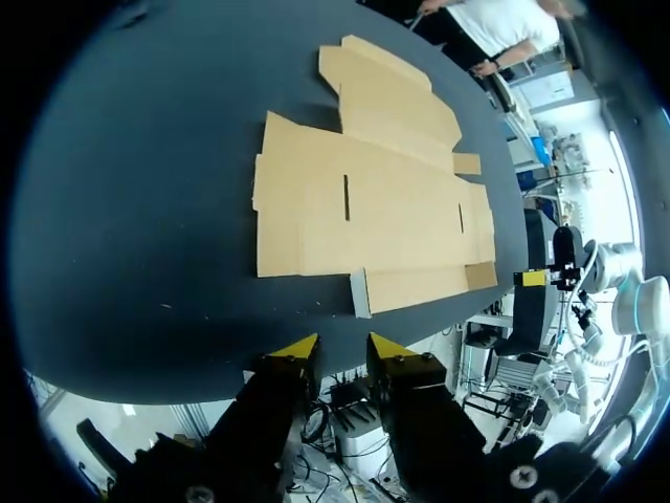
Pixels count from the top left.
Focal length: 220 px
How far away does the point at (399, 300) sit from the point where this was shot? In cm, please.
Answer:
I'd estimate 21.7 centimetres.
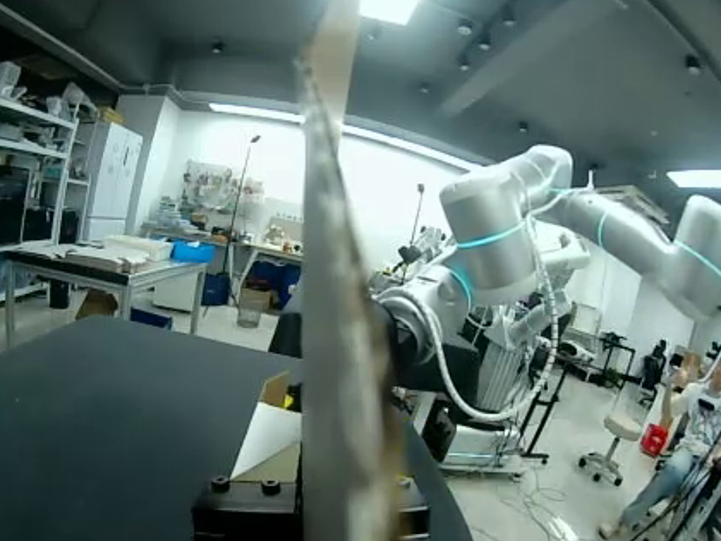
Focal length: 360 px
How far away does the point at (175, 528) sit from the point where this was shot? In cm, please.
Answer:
I'd estimate 21.9 centimetres.
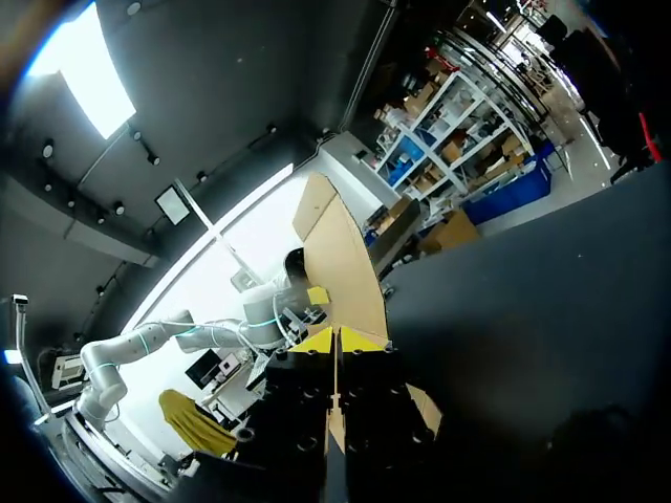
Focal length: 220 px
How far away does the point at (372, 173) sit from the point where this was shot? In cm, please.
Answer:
I'd estimate 371.4 centimetres.
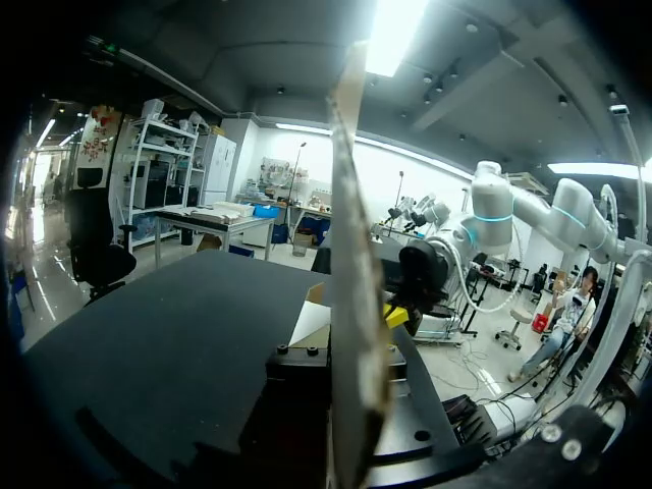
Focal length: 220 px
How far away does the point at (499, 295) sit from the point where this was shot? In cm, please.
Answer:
I'd estimate 353.4 centimetres.
